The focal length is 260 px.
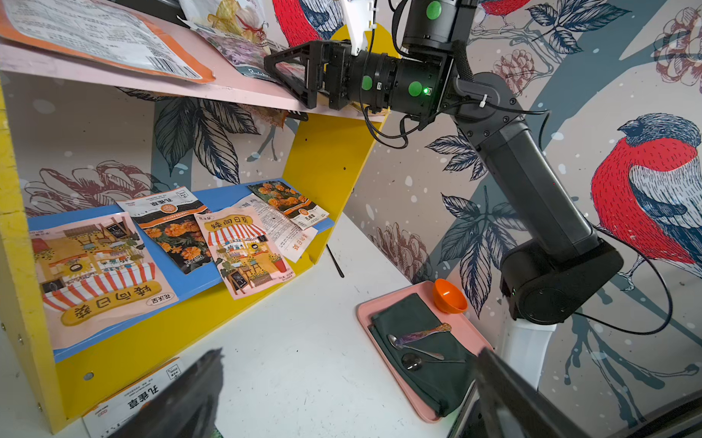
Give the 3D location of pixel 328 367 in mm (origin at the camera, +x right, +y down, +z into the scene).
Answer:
(-45, 274, 511)

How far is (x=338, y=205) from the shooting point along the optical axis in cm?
63.3

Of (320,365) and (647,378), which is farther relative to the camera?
(647,378)

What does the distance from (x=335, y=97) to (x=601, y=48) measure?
66.9 cm

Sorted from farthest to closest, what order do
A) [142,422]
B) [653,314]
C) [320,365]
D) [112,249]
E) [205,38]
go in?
[653,314] > [320,365] > [112,249] > [205,38] > [142,422]

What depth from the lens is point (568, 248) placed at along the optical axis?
305mm

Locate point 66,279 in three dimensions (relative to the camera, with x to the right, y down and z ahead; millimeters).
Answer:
(-327, 65, 293)

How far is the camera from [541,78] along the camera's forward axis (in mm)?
639

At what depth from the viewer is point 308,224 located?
1.888 ft

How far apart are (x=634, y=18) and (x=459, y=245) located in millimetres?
605

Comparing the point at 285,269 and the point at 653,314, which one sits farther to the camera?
the point at 653,314

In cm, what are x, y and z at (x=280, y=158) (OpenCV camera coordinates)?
(-22.7, -18.5, 82.7)

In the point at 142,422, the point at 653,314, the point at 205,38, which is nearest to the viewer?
the point at 142,422

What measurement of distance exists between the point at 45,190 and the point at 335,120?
0.575 m

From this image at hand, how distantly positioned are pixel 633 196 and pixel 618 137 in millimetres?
126

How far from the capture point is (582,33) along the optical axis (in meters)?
0.582

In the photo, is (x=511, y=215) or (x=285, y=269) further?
(x=511, y=215)

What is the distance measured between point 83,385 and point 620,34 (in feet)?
3.636

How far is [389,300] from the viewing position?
2.395ft

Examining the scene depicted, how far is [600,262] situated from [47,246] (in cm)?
64.9

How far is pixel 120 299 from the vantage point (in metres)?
0.298

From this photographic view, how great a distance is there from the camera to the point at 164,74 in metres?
0.179

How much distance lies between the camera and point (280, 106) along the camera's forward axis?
0.288 meters
